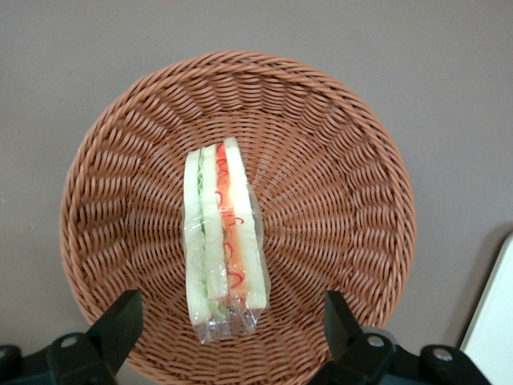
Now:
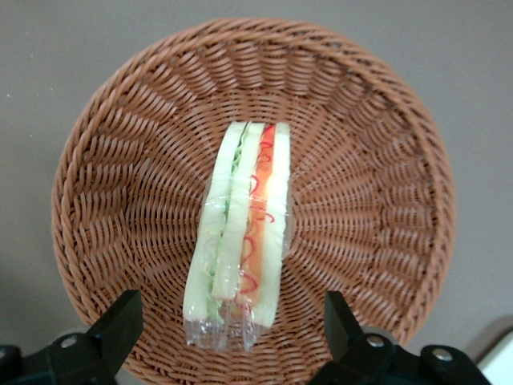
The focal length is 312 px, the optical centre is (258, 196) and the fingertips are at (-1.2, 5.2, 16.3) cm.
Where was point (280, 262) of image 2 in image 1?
[258, 255]
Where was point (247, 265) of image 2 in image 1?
[230, 265]
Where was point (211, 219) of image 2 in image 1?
[191, 239]
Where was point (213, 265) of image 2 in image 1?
[203, 274]
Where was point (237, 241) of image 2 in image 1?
[217, 249]
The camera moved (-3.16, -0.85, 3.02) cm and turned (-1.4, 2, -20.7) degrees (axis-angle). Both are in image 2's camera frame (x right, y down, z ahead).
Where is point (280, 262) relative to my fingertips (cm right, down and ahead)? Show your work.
In image 1: (258, 255)
Lens distortion: small
Without the rotation = (258, 255) rotated by (1.4, -2, 20.7) degrees = (228, 242)
Parallax in x = 228 - 280 = -52 px
Pixels from centre = 228 - 258 = -30 px
Depth = (focal length * move right - pixels from centre * move ahead) / parallax = (312 * (-3.16) - (-30) * 3.02) / (-52) = (-985.92 - (-90.6)) / (-52) = -895.32 / (-52) = 17.2 cm
Right of the camera = (x - centre x) * depth / focal length = (280 - 258) * 17.2 / 312 = 1.2 cm
Down from the camera = (y - centre y) * depth / focal length = (262 - 196) * 17.2 / 312 = 3.6 cm
Offset = (right, down, depth) - fingertips = (1.2, 3.6, 17.2) - (-1.2, 5.2, 16.3) = (2.4, -1.6, 0.9) cm
Would the fingertips close on that exact spot? maybe
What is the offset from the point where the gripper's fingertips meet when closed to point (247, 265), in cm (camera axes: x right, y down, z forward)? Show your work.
In image 1: (230, 265)
Lens distortion: small
Without the rotation = (230, 265) rotated by (1.4, -2, 20.7) degrees = (198, 241)
Parallax in x = 198 - 247 = -49 px
Pixels from centre = 198 - 258 = -60 px
Depth = (focal length * move right - pixels from centre * move ahead) / parallax = (312 * (-3.16) - (-60) * 3.02) / (-49) = (-985.92 - (-181.2)) / (-49) = -804.72 / (-49) = 16.4 cm
Right of the camera = (x - centre x) * depth / focal length = (247 - 258) * 16.4 / 312 = -0.6 cm
Down from the camera = (y - centre y) * depth / focal length = (265 - 196) * 16.4 / 312 = 3.6 cm
Offset = (right, down, depth) - fingertips = (-0.6, 3.6, 16.4) - (-1.2, 5.2, 16.3) = (0.6, -1.6, 0.1) cm
Would the fingertips close on that exact spot? maybe
